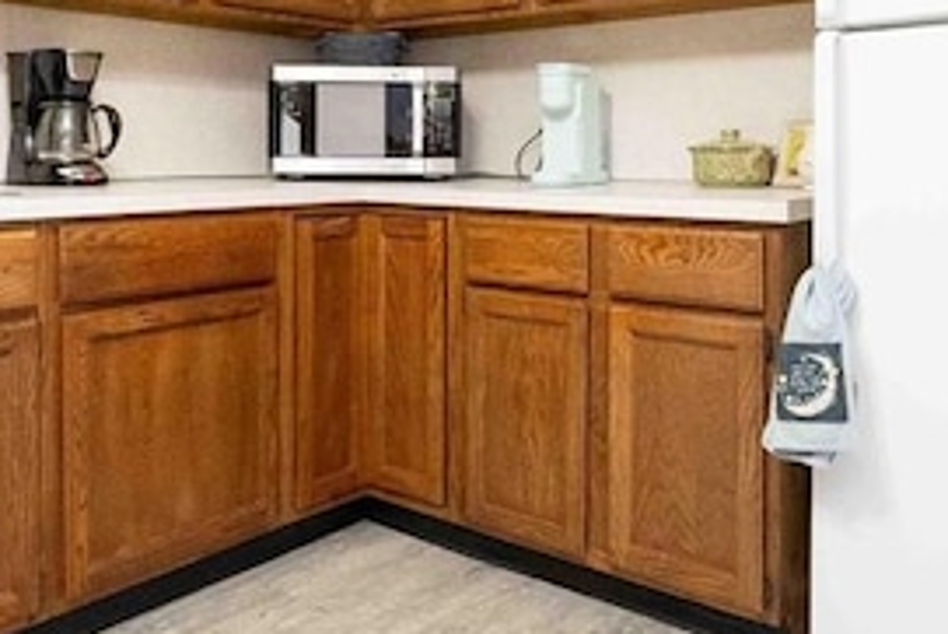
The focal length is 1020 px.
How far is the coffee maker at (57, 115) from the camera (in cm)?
246.7
